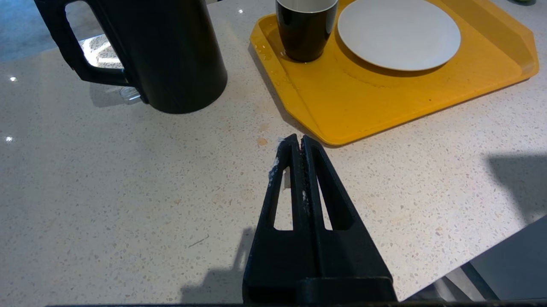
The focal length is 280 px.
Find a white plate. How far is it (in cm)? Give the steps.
Position in the image: (399, 33)
Edge pixels: (339, 35), (460, 35)
Span in the image = 460 − 339 = 121 px
Actual span ≈ 19.8 cm
Depth = focal length × actual span / span in the image = 280 × 19.8 / 121 = 45.8 cm
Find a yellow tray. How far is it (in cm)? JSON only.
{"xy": [350, 98], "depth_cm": 41.8}
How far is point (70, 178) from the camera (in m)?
0.367
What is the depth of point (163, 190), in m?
0.353
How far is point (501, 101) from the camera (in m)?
0.410
